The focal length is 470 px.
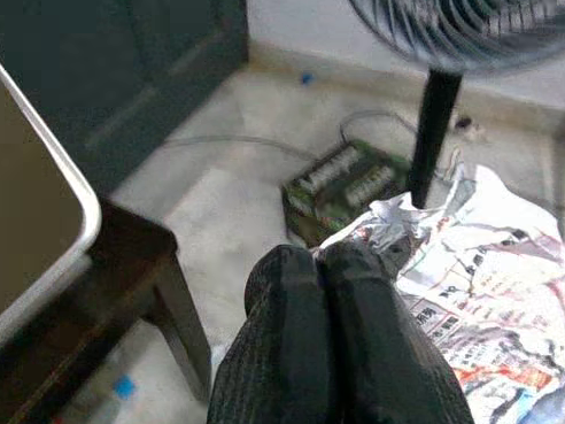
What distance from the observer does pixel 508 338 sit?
113 mm

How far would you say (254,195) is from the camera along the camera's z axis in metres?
1.060

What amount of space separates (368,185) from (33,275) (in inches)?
25.78

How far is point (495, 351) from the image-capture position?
0.113 m

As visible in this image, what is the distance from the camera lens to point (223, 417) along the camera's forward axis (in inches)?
2.34

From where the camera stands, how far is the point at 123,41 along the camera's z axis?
3.206 feet

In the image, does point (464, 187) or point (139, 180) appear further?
point (139, 180)

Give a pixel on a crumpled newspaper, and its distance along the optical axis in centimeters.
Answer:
(487, 271), 11.4 centimeters

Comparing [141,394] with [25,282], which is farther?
[141,394]

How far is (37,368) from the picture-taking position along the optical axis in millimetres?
367

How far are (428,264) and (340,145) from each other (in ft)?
2.884

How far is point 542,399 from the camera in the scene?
112mm

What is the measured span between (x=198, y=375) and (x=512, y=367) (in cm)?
60.2

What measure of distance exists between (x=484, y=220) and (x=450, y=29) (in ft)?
1.096

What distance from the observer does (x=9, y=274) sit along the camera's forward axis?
0.982 ft

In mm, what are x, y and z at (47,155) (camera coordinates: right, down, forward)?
(-155, -37, 310)

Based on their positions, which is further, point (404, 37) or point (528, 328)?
point (404, 37)

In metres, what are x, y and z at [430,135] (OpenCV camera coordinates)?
(0.191, -0.099, 0.613)
